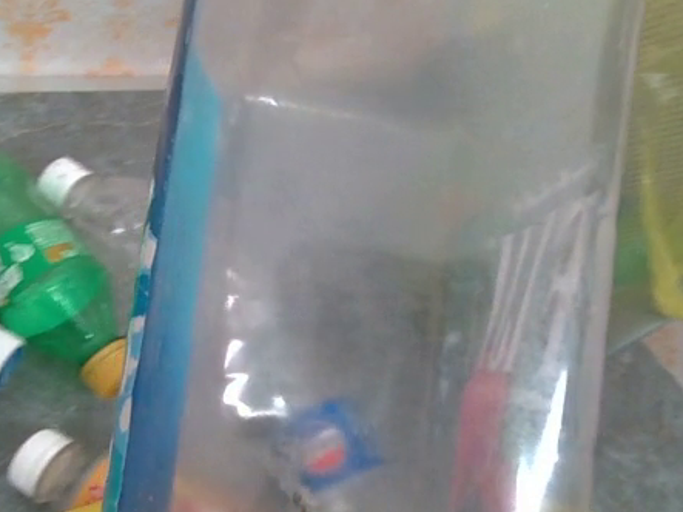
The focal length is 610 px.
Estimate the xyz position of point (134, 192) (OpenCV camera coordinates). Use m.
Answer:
(-0.125, -0.039, 0.364)

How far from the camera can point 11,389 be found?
306mm

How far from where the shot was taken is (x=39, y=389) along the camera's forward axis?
0.313 metres

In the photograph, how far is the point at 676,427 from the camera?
1.767 ft

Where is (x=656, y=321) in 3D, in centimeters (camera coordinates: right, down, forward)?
(19.8, 4.2, 39.0)

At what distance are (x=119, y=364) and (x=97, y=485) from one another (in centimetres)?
6.8

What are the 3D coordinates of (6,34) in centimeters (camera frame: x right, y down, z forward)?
(-25.5, -16.9, 45.6)

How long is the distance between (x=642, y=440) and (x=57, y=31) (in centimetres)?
58.0

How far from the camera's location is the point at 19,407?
0.302 m

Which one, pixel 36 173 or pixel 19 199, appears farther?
pixel 36 173

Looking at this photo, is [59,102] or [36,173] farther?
[59,102]

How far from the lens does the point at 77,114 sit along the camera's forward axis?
0.461 meters

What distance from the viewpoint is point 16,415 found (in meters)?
0.299

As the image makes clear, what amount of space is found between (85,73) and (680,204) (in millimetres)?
457

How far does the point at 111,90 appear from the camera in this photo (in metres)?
0.498

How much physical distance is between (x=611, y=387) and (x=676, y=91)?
0.327 m

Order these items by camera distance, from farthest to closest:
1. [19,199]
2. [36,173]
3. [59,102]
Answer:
[59,102] > [36,173] > [19,199]

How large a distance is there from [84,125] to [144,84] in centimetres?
9.4

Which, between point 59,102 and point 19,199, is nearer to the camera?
point 19,199

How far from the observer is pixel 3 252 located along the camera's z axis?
29.4 centimetres

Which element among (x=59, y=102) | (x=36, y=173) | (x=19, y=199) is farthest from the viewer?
(x=59, y=102)

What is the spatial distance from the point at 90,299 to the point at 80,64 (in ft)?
0.940

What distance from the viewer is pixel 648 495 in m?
0.467
